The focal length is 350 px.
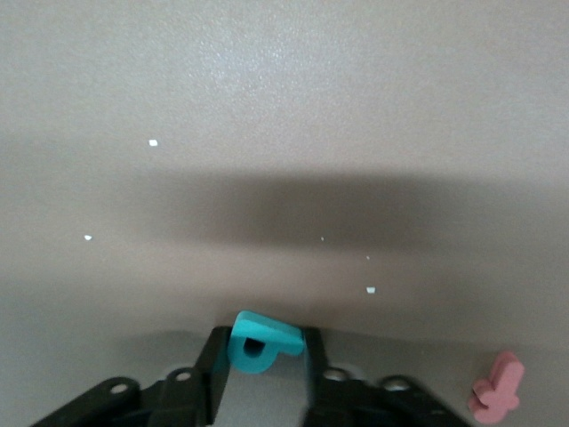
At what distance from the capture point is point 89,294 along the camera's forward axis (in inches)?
6.00

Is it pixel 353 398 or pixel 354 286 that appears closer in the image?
pixel 353 398

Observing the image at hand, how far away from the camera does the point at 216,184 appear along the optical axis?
139 mm

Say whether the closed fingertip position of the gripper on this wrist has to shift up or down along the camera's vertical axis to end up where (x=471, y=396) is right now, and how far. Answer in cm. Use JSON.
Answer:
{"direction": "down", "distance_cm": 2.1}

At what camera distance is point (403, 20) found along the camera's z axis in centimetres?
12.3

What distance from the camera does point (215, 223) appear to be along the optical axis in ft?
0.469

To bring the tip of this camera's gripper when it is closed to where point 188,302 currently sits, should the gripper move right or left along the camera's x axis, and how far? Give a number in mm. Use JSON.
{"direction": "left", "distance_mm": 33}

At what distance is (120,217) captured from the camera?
0.472ft

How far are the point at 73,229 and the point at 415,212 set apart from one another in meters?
0.143

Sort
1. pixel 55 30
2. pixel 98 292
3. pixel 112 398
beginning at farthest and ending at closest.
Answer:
pixel 98 292 > pixel 55 30 > pixel 112 398

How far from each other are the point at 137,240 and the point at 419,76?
5.12 inches

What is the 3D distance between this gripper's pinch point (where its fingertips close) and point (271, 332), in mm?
23

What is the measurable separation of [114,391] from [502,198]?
0.511 ft

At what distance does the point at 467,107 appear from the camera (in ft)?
0.423

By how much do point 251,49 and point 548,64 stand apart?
0.358 ft

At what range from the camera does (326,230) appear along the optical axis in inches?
5.60

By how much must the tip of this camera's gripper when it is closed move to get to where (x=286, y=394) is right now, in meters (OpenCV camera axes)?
(0.010, 0.021, -0.003)

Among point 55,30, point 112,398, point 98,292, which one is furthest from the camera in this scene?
point 98,292

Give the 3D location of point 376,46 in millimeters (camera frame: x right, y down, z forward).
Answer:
(33, -62, 125)

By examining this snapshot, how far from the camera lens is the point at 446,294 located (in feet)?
0.482

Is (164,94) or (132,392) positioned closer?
(132,392)

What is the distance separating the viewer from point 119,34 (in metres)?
0.127

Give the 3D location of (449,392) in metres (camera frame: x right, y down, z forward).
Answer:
(0.075, 0.081, 0.158)

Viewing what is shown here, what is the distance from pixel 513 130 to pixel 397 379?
0.333 ft

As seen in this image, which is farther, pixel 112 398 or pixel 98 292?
pixel 98 292

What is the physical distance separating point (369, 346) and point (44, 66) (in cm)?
17.6

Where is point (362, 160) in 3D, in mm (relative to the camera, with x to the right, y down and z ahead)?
(29, -22, 135)
